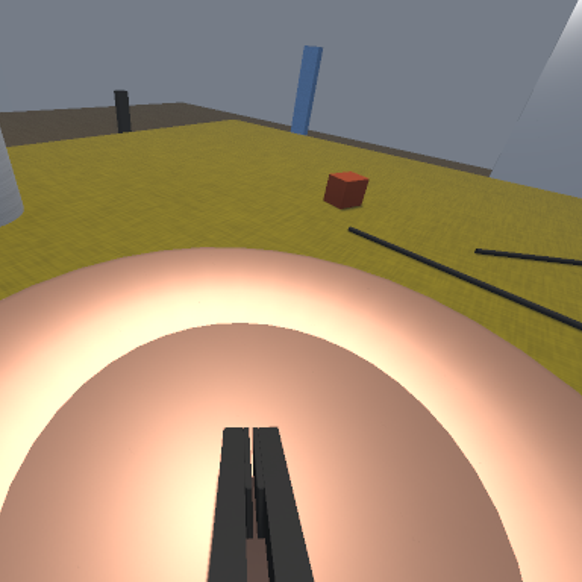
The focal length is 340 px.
Question: How far across, left or right, is the block at (346,190) from the jaws, in cm? No need to be exact.
Answer: right by 10

Question: How far sideways must you move the gripper to be aligned with pixel (161,385), in cm? No need to be exact.
Answer: left by 4

Question: fingertips to the plate at (191,347) under 10 centimetres?
Answer: Yes

Question: Relative to my fingertips, how far to the side is pixel (487,205), in cm? No need to be exact.
Answer: right by 28

Question: Side offset from my fingertips to pixel (569,413), in cm? No need to be exact.
Answer: right by 12

Question: In the wrist cam view, is the block at (346,190) up or down from where the gripper points, and by how much, in cm? No need to be exact.
Answer: up by 13

Question: Say the depth of the block at (346,190). Answer in cm. No need to be exact.
Answer: 32

